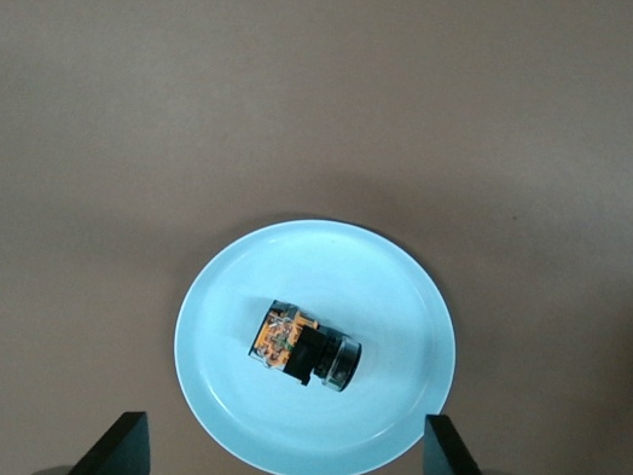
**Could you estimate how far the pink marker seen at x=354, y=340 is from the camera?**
I can't answer that: there isn't a pink marker in the photo.

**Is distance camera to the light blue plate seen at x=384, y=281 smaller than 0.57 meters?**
Yep.

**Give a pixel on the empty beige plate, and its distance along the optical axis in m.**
This image doesn't seem to have an empty beige plate in it.

